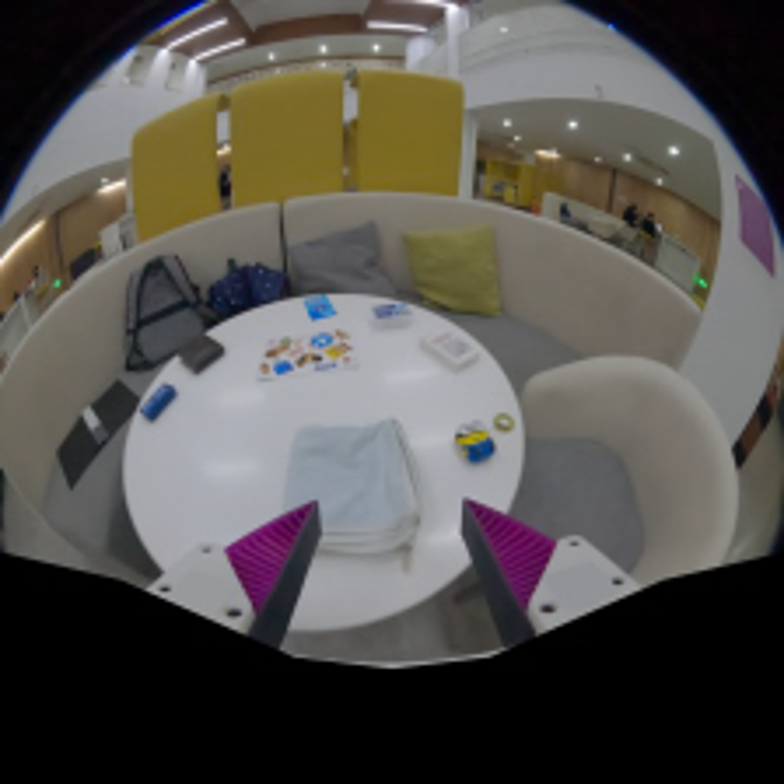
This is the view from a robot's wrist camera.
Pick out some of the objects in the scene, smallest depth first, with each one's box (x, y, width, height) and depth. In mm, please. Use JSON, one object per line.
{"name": "light blue folded cloth", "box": [284, 420, 136, 133], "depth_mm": 423}
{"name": "small green ring", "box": [494, 413, 20, 17], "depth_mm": 523}
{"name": "blue can", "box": [140, 385, 38, 35], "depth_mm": 526}
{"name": "black wallet", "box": [178, 336, 46, 38], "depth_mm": 620}
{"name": "white box", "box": [420, 332, 60, 36], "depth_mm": 641}
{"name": "sticker sheet", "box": [259, 329, 98, 53], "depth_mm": 656}
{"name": "white box", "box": [371, 301, 42, 28], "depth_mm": 718}
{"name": "blue packet", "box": [304, 294, 32, 28], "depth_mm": 800}
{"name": "gray backpack", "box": [126, 256, 88, 115], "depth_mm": 995}
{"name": "gray pillow", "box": [287, 220, 109, 78], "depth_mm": 1226}
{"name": "yellow-green pillow", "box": [402, 228, 98, 87], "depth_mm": 1232}

